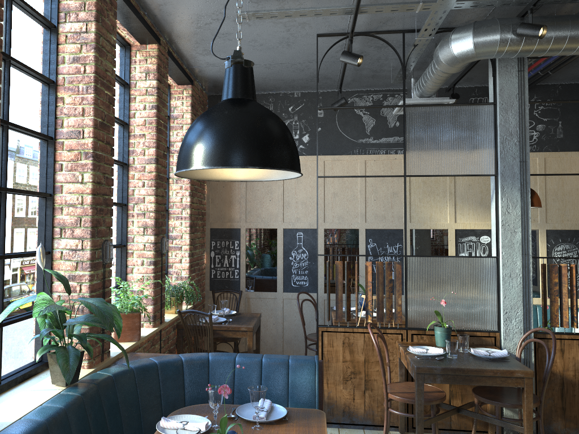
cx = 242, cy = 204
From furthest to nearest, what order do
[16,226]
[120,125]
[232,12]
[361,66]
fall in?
[361,66]
[120,125]
[232,12]
[16,226]

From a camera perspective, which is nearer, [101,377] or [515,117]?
[101,377]

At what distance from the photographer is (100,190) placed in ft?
10.1

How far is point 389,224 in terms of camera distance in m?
5.84

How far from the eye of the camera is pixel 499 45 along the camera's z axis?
351 cm

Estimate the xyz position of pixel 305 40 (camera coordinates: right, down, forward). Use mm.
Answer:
(558, -1459, 4453)

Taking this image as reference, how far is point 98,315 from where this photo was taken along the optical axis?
2439 mm

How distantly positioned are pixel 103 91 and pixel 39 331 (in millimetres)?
1493

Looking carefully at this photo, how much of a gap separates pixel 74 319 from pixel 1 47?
53.4 inches

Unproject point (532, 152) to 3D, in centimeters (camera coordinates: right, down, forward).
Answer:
(330, -58, 566)

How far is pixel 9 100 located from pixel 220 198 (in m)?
3.72

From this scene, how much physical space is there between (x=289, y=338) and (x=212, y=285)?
111 cm

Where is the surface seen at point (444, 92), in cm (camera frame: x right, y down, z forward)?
(238, -131, 585)

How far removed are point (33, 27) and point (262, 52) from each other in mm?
2394

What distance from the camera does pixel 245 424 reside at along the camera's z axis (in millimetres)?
2508

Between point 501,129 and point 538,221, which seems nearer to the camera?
point 501,129

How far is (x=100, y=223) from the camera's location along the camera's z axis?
3.07m

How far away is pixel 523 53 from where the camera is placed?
140 inches

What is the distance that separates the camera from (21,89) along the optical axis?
273 centimetres

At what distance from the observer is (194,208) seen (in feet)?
18.2

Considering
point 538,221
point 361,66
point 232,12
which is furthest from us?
point 538,221

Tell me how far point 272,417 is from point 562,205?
4.71m

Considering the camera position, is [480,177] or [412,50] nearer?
[412,50]
